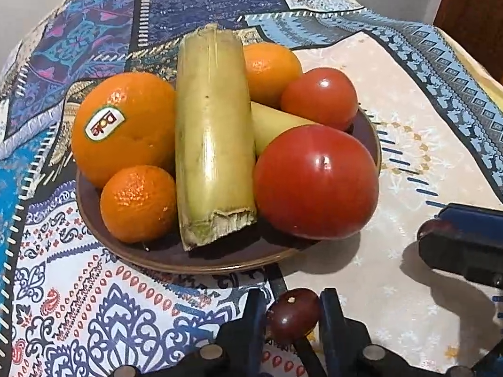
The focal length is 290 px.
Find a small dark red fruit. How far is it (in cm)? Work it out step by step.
Position in the image: (293, 314)
Edges: (287, 290), (300, 338)
Size in pixels = √((300 − 287)² + (338 − 290)²) = 50 px
True size ≈ 2.0 cm
Distance from the camera = focal length × true size ÷ size in pixels = 290 × 2.0 ÷ 50 = 11.6 cm
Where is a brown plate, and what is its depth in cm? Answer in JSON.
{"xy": [247, 257], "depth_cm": 11.6}
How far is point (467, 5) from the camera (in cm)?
125.4
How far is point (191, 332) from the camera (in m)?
0.11
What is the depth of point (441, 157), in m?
0.19
